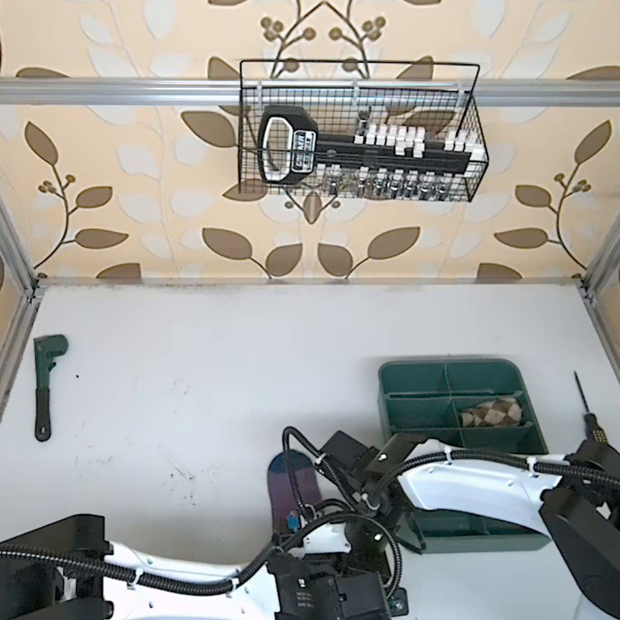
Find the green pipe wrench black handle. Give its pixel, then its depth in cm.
(44, 346), 110.4 cm
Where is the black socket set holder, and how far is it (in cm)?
(290, 149), 85.1 cm
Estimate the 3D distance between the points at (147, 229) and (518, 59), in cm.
70.3
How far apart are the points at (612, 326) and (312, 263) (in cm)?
62.6
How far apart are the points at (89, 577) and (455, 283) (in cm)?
97.8
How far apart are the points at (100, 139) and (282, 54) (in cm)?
34.0
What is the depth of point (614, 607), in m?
0.486
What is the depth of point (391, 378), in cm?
101.5
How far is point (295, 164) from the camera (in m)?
0.874
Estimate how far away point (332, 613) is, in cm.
60.1
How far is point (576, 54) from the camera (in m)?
0.906
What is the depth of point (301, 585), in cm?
57.7
